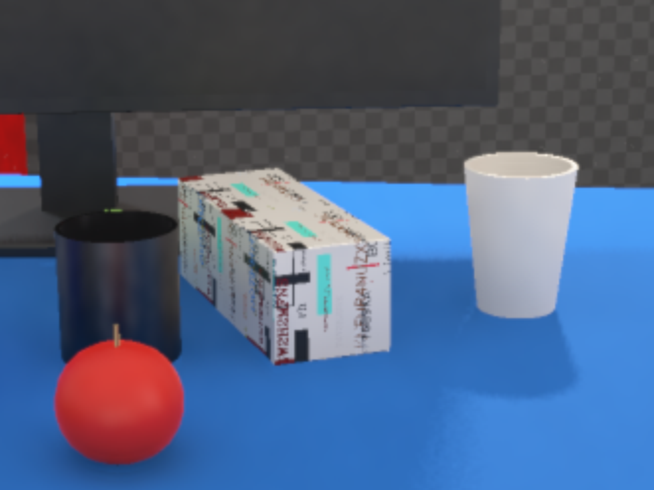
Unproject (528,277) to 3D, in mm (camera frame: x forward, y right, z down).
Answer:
(972, 118, 19)

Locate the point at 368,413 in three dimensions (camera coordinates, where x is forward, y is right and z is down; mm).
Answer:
(835, 21, 87)

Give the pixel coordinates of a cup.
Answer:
[518, 230]

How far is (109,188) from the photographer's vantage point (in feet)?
3.89

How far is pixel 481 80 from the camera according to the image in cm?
116.2

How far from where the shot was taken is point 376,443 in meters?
0.80

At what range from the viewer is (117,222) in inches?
36.71

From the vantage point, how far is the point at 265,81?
3.797 feet

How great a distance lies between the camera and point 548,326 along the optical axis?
967mm

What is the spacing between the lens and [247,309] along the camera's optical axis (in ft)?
3.07

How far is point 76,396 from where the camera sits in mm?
745
